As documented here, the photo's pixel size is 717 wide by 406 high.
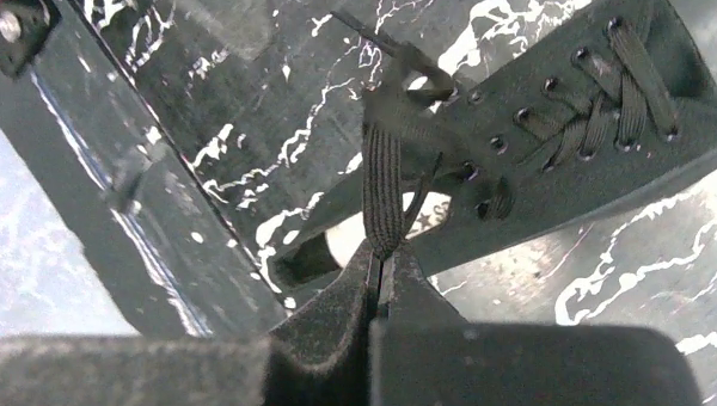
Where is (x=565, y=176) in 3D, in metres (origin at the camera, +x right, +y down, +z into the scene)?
(0.087, -0.011, 0.209)

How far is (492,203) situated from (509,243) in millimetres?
39

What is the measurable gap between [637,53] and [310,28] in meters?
0.18

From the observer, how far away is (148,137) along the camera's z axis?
37.0 centimetres

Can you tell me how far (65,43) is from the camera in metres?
0.39

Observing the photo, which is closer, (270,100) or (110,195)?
(270,100)

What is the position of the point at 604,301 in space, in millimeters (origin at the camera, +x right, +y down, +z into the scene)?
(122, 49, 247)

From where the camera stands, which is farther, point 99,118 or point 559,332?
point 99,118

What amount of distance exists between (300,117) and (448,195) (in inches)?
5.11

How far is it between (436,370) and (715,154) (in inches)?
8.23

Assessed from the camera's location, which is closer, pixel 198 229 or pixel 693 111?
pixel 693 111

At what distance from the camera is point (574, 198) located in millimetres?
213

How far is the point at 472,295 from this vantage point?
27.7cm

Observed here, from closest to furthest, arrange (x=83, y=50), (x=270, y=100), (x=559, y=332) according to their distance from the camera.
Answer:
(x=559, y=332) → (x=270, y=100) → (x=83, y=50)

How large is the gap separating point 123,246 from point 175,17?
0.17m

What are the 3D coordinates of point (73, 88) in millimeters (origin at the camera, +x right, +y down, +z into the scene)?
(-205, -83, 394)

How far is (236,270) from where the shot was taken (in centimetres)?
34.8

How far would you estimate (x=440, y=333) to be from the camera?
0.111ft

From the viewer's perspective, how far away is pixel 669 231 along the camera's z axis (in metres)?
0.23

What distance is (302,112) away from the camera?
0.31m

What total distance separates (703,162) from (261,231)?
24.5cm

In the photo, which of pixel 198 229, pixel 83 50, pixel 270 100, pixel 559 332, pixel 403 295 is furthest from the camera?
pixel 83 50

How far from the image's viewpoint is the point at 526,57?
214mm
